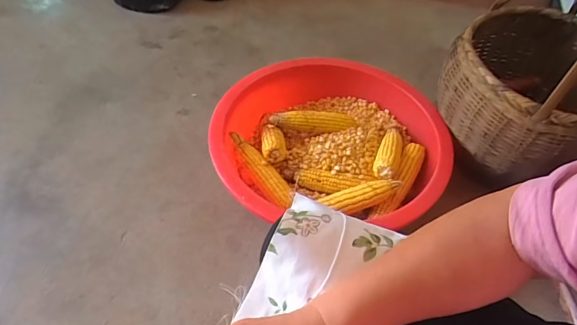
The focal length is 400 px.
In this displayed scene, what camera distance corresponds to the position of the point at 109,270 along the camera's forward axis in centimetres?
80.1

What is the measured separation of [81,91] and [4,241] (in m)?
0.473

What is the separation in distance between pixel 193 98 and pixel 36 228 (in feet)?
1.660

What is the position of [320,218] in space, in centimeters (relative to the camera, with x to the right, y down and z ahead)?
(3.2, 5.5, 39.3)

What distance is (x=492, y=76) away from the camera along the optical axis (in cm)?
76.2

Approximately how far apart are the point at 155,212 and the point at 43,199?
255mm

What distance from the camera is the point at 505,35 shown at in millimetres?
997

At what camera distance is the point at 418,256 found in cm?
33.5

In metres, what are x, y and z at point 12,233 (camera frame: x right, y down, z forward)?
(-0.582, 0.150, 0.845)

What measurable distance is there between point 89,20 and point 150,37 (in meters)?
0.226

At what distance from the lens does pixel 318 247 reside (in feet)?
1.226

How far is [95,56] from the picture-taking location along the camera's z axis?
1234 mm

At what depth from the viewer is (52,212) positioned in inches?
34.53

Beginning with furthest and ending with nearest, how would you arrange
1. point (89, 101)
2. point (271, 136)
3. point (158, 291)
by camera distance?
point (89, 101) > point (271, 136) > point (158, 291)

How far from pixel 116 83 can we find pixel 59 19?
0.424 m

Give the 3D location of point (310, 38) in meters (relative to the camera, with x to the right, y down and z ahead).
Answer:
(0.076, -0.425, 1.376)

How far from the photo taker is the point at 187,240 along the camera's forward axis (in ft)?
2.783

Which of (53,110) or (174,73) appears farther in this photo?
(174,73)

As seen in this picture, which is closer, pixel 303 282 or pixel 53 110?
pixel 303 282

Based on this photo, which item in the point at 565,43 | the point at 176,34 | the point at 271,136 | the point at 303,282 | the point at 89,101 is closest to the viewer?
the point at 303,282

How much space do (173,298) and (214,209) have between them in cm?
20.9

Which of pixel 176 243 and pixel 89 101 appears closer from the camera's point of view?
pixel 176 243

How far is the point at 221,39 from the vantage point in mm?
1352
